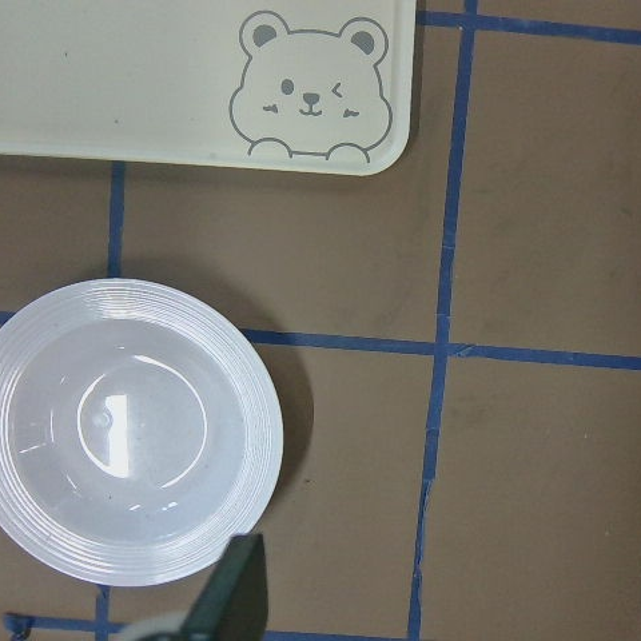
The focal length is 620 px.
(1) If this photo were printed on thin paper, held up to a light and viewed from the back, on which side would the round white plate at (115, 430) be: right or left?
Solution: Right.
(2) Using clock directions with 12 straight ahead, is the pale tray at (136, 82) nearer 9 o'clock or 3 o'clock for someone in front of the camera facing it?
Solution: 3 o'clock.
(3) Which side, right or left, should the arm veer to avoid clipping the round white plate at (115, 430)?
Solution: Right.
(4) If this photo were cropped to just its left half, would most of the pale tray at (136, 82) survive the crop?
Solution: Yes.
